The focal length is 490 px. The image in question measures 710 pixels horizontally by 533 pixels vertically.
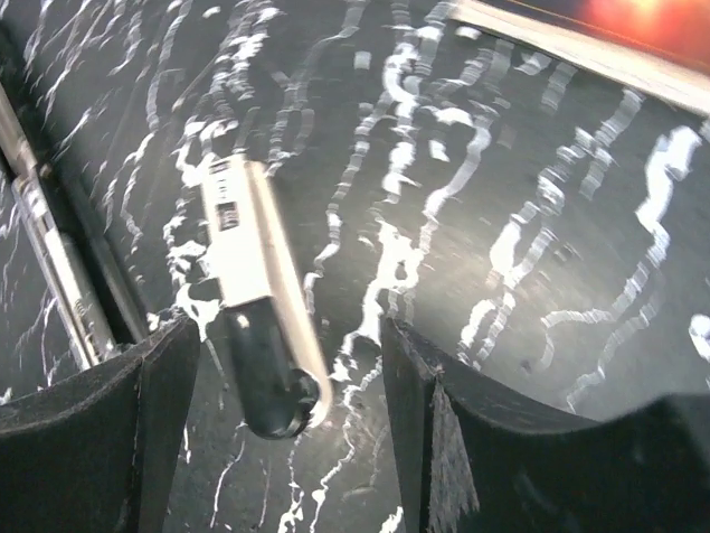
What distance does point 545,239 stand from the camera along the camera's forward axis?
10.21 inches

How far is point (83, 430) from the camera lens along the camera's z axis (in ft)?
0.229

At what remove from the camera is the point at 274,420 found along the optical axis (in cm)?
21.0

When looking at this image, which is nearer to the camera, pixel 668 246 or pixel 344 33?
pixel 668 246

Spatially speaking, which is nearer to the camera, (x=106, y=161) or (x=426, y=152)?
(x=426, y=152)

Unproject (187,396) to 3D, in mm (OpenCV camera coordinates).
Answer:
(-47, 37, 132)

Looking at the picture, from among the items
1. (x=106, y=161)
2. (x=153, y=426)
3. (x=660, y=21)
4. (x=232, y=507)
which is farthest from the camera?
(x=106, y=161)

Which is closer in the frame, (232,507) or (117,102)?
(232,507)

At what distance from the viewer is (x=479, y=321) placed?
0.261 m

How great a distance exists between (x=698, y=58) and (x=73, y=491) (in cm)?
29.4

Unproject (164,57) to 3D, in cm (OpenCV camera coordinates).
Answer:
(-12.0, -13.2, 29.6)

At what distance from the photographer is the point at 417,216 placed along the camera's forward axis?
0.269m

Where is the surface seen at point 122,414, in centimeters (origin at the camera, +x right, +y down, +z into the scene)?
(-4.3, 2.7, 8.5)

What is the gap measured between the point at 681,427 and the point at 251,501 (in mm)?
275

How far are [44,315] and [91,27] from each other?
0.629ft

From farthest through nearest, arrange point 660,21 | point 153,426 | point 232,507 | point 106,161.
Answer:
point 106,161 > point 232,507 > point 660,21 > point 153,426

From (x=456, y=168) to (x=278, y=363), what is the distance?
14.1 centimetres

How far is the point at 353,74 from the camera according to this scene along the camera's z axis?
0.279 m

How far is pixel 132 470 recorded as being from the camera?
90 millimetres

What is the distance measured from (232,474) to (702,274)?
26.6 cm

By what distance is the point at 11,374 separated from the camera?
29.5cm

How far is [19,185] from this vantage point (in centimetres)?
27.4

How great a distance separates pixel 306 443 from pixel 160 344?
0.173m
